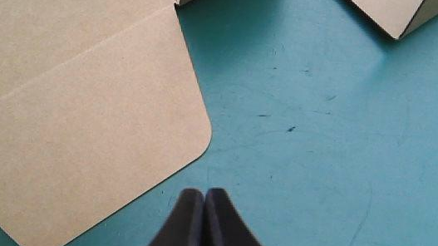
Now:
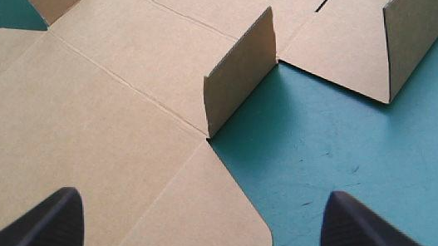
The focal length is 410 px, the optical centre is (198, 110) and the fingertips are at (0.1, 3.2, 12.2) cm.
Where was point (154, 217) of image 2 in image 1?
[78, 68]
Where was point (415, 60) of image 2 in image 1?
out of view
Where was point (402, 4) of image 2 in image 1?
out of view
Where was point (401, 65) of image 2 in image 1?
[434, 0]
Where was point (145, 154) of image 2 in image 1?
out of view
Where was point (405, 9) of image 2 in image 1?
out of view
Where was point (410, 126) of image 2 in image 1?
[407, 73]
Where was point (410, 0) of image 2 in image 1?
out of view
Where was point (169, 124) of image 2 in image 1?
out of view
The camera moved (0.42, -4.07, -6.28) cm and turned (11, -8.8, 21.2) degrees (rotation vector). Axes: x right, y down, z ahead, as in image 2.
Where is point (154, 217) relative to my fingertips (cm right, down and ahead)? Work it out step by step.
In image 1: (78, 68)
Lens distortion: small
Without the rotation = (78, 68) rotated by (-11, 8.8, -21.2) degrees = (150, 179)
Shift in y = 179 - 217 = -38 px
Pixels from centre = 179 - 110 = 69 px
Depth = (focal length * move down - pixels from centre * move ahead) / shift = (410 * (-4.07) - 69 * (-6.28)) / (-38) = (-1668.7 - (-433.32)) / (-38) = -1235.38 / (-38) = 32.5 cm
Right of the camera = (x - centre x) * depth / focal length = (154 - 198) * 32.5 / 410 = -3.5 cm
Down from the camera = (y - centre y) * depth / focal length = (217 - 110) * 32.5 / 410 = 8.5 cm
From the fingertips = (right, down, depth) - fingertips = (-3.5, 8.5, 32.5) - (0.1, 3.2, 12.2) = (-3.6, 5.3, 20.3) cm
If I closed now, would that point be between the fingertips? no
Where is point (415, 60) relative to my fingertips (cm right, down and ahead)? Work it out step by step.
In image 1: out of view, so can't triangulate
Depth ~ 31.3 cm
Right of the camera ~ 16.4 cm
Down from the camera ~ -3.8 cm
From the fingertips = (right, down, depth) - fingertips = (16.4, -3.8, 31.3) - (0.1, 3.2, 12.2) = (16.3, -7.0, 19.1) cm
If I closed now, would that point be between the fingertips? no
